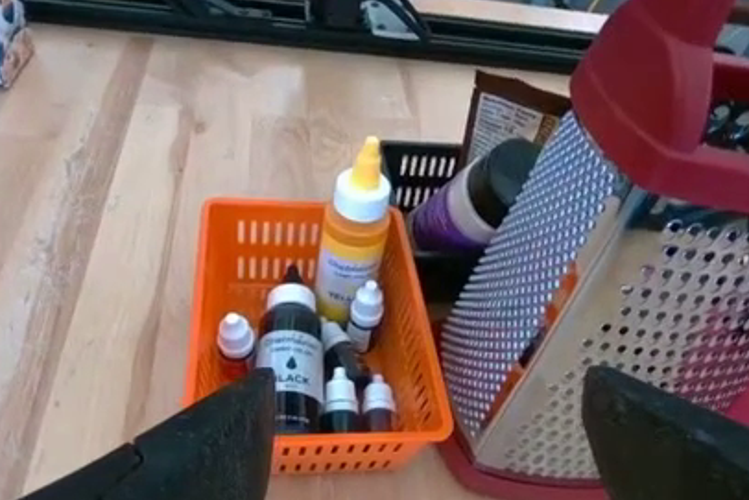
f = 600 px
With respect to the gripper tips, the lateral displacement of the yellow squeeze bottle at 351,222 is 20 millimetres left.
The forward offset of the black basket at 421,165 from the gripper's fingertips along the gripper's pointing direction is 321 millimetres.
The yellow squeeze bottle at 351,222 sits 297 millimetres from the camera.
